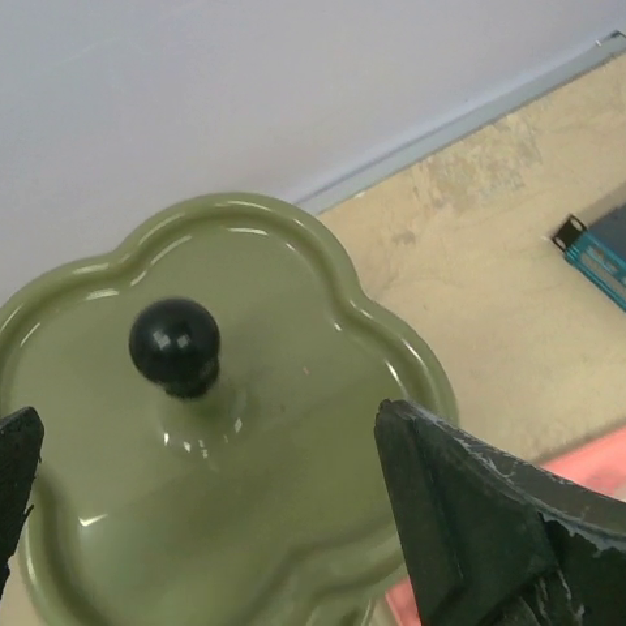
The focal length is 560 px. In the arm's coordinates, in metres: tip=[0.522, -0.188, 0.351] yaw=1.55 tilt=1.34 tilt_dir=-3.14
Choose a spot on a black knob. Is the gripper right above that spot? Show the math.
Black knob: pixel (175, 331)
Where the gripper would land: (241, 484)
Offset right in the picture ~ -0.016 m
Offset up in the picture ~ 0.030 m
Picture right, in the arm's axes = (cos(yaw), sin(yaw)) = (cos(1.55), sin(1.55)) = (0.021, 1.000)
Picture up, in the arm's axes = (-sin(yaw), cos(yaw)) = (-1.000, 0.021)
Move = offset right * picture right + offset up * picture up = -0.016 * (0.021, 1.000) + 0.030 * (-1.000, 0.021) = (-0.030, -0.015) m
New position = tip + move = (0.522, -0.188) + (-0.030, -0.015) = (0.492, -0.203) m
Length of the move = sqrt((-0.030)**2 + (-0.015)**2) = 0.034 m
Lined up (within 0.02 m)? 0.034 >= 0.02, so no
